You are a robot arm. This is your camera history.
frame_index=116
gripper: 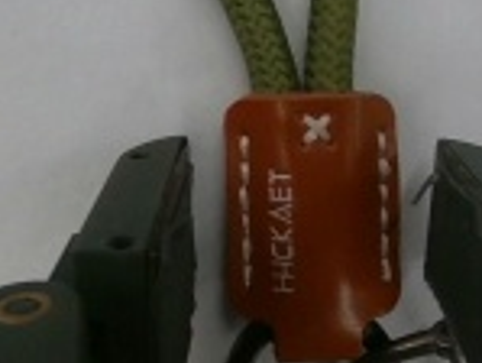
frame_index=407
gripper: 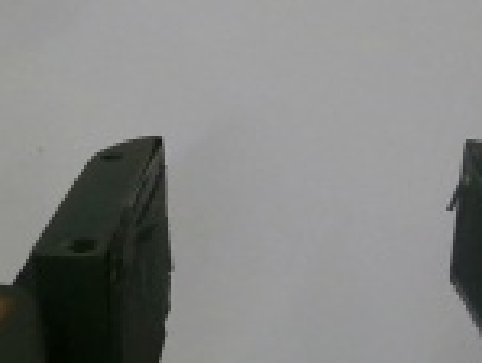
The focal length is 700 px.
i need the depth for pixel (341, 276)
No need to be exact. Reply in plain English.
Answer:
Roughly 20 cm.
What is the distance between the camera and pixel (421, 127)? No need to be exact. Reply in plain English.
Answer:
23 cm, roughly.
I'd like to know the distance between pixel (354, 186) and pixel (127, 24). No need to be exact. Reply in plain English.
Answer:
Around 9 cm, point to point.
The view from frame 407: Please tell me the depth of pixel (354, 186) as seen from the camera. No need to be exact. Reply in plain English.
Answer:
21 cm, roughly.
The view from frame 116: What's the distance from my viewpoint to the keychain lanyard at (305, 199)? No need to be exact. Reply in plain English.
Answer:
It's 10 cm away.
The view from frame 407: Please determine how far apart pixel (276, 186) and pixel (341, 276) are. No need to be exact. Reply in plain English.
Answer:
Around 3 cm.
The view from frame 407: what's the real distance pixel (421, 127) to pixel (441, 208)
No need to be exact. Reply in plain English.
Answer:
Straight line: 3 cm.
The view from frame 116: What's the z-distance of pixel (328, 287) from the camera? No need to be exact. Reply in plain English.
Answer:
About 10 cm from the camera.
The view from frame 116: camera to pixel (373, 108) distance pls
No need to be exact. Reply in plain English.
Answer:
The depth is 10 cm.
